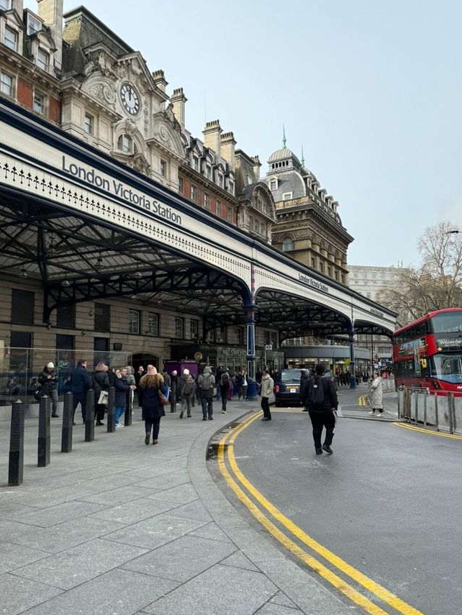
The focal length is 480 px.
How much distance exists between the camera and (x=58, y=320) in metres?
27.2

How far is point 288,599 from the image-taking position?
10.9ft

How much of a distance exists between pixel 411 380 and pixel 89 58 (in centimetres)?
2564

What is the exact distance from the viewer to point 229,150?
47539mm

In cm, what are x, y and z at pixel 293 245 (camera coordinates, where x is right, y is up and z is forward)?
(820, 813, 6375)

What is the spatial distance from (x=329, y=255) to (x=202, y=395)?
55.9 m

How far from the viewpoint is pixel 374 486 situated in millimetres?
6783

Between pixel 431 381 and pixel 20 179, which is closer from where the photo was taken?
pixel 20 179

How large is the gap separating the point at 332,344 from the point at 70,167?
62.2 metres

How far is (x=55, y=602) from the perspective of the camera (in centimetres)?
328

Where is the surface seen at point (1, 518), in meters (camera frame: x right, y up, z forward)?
(-2.52, -2.32, 5.23)

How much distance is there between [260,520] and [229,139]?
153ft

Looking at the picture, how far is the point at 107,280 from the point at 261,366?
69.2 ft

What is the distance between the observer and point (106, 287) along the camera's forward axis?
1099 inches

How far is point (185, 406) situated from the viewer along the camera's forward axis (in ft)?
69.2

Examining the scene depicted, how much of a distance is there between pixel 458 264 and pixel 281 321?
67.9ft

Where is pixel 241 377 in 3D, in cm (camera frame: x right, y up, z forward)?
(62, -421, 2860)

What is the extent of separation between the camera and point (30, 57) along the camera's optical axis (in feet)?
81.4

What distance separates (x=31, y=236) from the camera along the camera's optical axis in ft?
69.7

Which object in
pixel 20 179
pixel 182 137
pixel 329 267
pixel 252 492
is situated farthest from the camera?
pixel 329 267

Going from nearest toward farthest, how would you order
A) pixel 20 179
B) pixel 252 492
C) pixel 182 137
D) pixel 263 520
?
pixel 263 520 → pixel 252 492 → pixel 20 179 → pixel 182 137

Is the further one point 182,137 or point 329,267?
point 329,267

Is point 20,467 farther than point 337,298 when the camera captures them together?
No
